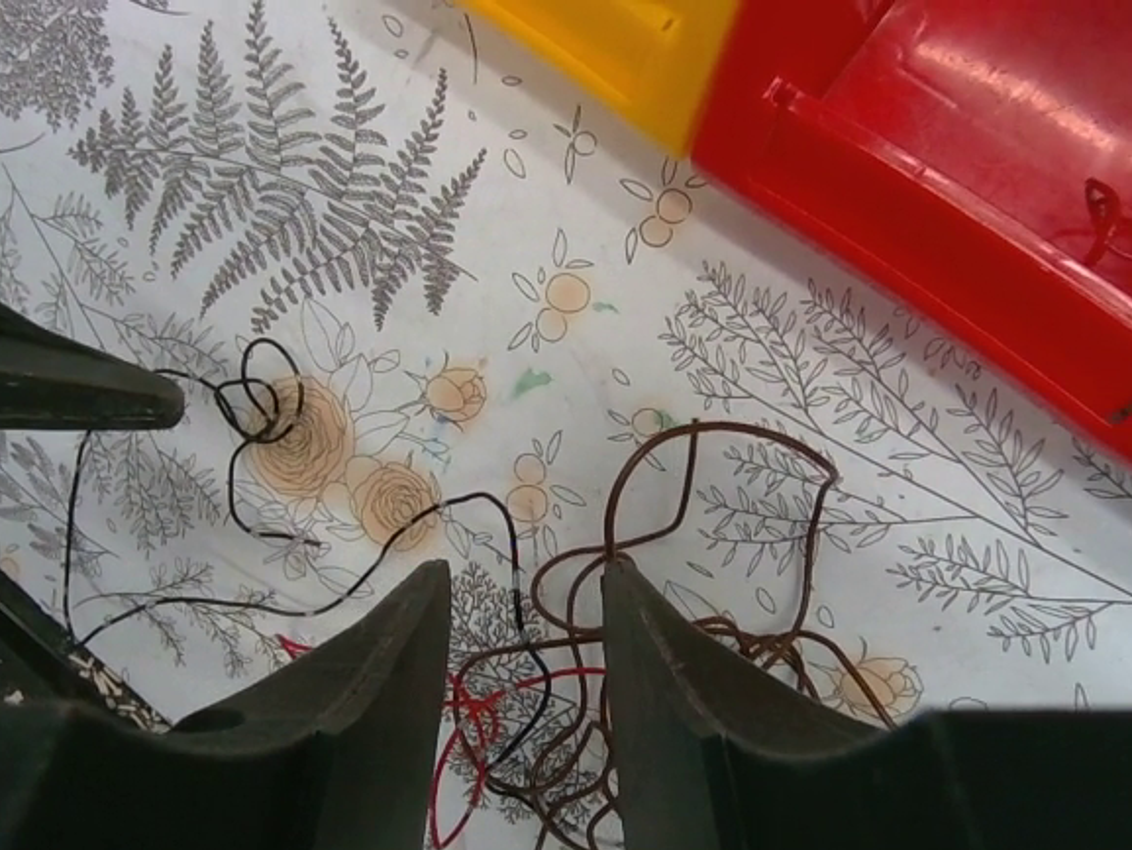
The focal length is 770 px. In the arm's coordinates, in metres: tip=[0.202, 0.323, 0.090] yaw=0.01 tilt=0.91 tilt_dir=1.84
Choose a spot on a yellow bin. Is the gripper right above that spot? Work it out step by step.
Yellow bin: pixel (642, 53)
Going straight down, the gripper lands at: (610, 546)
Gap right in the picture ≈ 0.017 m
Gap up in the picture ≈ 0.112 m
Picture right, in the arm's axes = (cos(yaw), sin(yaw)) = (cos(0.01), sin(0.01)) = (1.000, 0.010)
Picture up, in the arm's axes = (-sin(yaw), cos(yaw)) = (-0.010, 1.000)
Move = gap right · picture right + gap up · picture up = 0.017 · (1.000, 0.010) + 0.112 · (-0.010, 1.000) = (0.016, 0.112) m
Goal = tip + move = (0.202, 0.323) + (0.016, 0.112) = (0.218, 0.435) m
Length of the move = √(0.016² + 0.112²) = 0.113 m
Lined up (within 0.02 m)? 0.113 ≥ 0.02, so no
